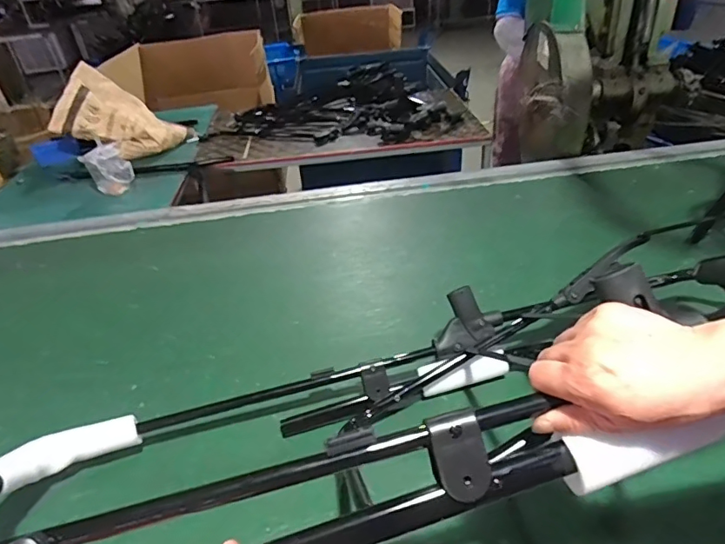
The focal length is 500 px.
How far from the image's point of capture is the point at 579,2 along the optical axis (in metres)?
1.286

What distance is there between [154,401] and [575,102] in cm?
120.0

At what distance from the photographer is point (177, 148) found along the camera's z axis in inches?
64.01

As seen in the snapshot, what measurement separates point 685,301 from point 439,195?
57.0 centimetres

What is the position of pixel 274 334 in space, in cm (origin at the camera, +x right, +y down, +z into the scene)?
(-15.3, 10.8, 86.4)

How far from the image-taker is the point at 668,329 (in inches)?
13.09

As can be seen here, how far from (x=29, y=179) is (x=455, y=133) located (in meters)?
1.313

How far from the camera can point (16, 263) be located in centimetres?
109.0

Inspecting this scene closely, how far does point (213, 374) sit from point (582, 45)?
3.823ft

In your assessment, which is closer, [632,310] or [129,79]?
[632,310]

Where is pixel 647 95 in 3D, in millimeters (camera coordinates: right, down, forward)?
(813, -505, 1420)

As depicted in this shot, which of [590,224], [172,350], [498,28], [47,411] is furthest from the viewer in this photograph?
[498,28]

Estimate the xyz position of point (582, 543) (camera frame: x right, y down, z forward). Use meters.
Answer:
(0.234, 0.289, 0.529)

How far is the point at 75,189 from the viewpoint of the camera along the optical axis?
4.574 ft

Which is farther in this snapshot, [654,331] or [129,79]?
[129,79]

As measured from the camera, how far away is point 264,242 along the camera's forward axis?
3.525ft

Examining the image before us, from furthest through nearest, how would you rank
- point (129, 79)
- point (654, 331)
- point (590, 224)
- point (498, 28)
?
point (129, 79), point (498, 28), point (590, 224), point (654, 331)

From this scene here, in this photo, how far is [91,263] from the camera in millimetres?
1055

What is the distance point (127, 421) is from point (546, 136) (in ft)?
4.131

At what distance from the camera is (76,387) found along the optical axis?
2.562 ft

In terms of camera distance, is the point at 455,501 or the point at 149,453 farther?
the point at 149,453

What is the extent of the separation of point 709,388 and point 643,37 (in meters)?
1.431

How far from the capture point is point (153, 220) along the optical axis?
1183 mm
